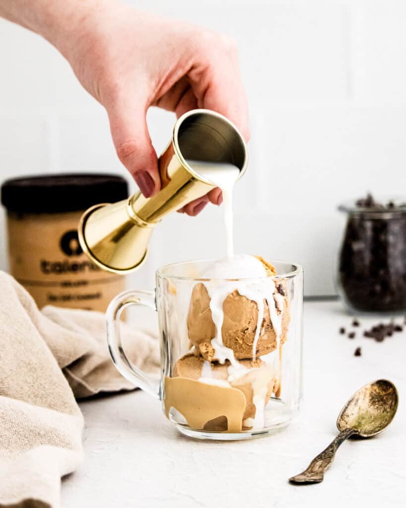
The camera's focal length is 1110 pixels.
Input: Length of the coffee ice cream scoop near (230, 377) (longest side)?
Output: 5cm
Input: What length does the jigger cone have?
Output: 11cm
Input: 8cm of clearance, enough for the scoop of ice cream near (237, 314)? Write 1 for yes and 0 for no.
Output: 1
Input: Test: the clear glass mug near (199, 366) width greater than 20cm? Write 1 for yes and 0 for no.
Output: 0
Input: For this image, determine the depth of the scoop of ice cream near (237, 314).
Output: 56cm
